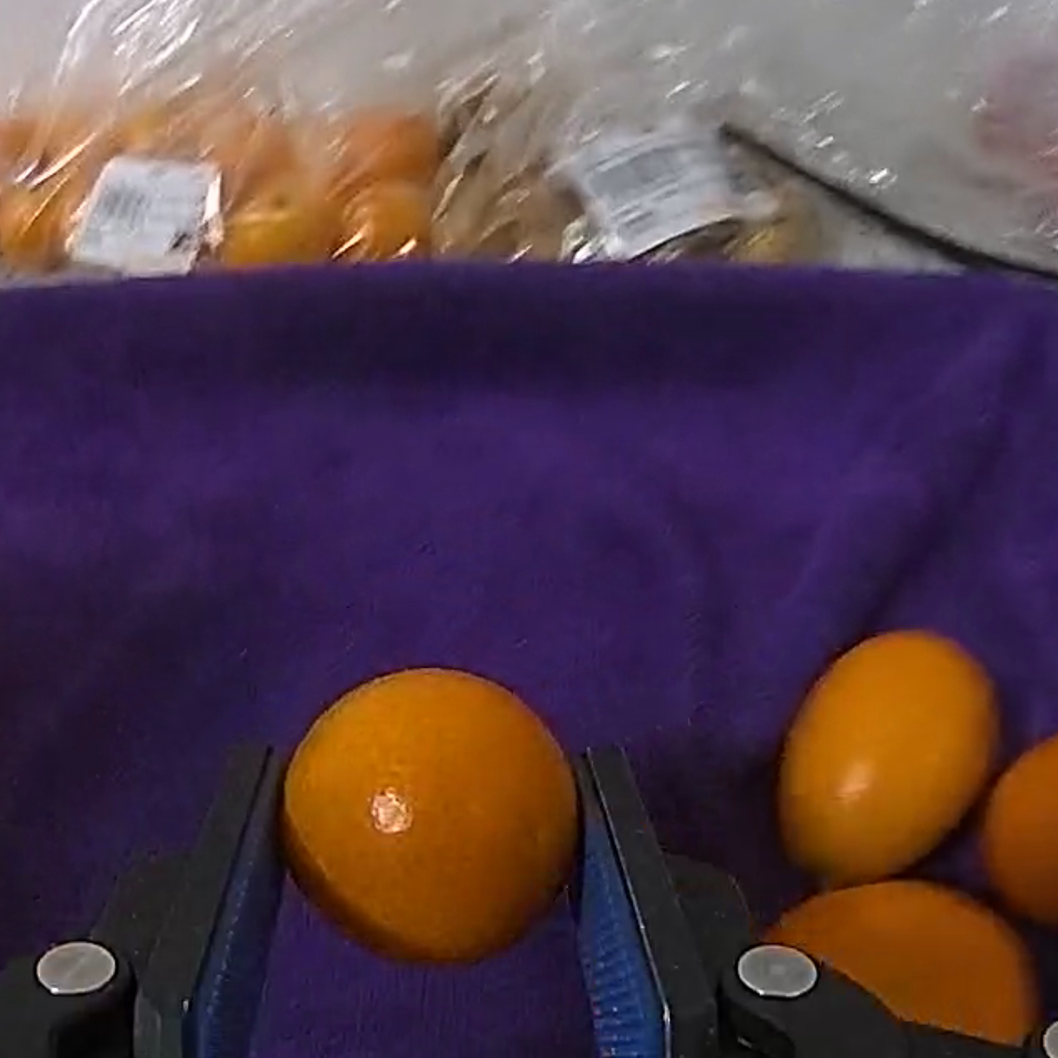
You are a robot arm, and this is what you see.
For this image, determine the depth of the orange at (x=429, y=798). (in inches) Answer in JSON.
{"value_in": 3.9}
In the real world, how wide is the orange at (x=429, y=798)? (in inches) Answer in JSON.
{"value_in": 1.2}
I'd like to know the distance between the purple towel at (x=199, y=505) and the orange at (x=429, y=798). (in inches) Answer in JSON.
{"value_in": 5.8}
